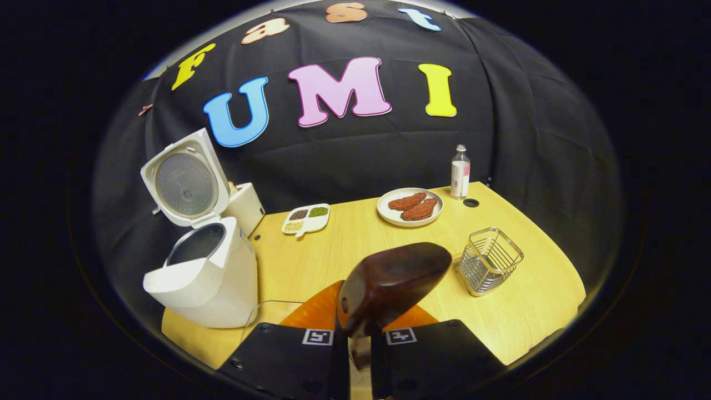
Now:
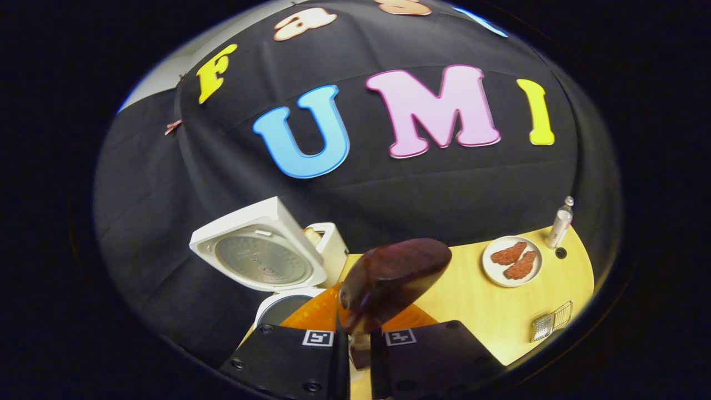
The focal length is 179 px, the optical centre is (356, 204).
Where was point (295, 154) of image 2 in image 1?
[229, 128]
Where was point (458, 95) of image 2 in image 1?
[355, 79]
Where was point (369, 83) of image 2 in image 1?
[290, 75]
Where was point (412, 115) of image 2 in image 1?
[316, 95]
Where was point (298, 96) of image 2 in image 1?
[240, 85]
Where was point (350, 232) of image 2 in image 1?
[264, 191]
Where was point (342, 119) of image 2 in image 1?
[266, 100]
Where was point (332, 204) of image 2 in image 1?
[253, 168]
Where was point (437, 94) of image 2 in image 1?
[339, 79]
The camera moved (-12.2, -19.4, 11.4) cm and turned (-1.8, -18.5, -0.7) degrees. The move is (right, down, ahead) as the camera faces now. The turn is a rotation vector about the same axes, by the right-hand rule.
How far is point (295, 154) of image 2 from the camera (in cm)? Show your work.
In image 1: (229, 128)
Lens distortion: too large to triangulate
Estimated depth ≈ 54.5 cm
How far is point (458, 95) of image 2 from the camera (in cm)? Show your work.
In image 1: (355, 79)
Lens distortion: too large to triangulate
Estimated depth ≈ 35.4 cm
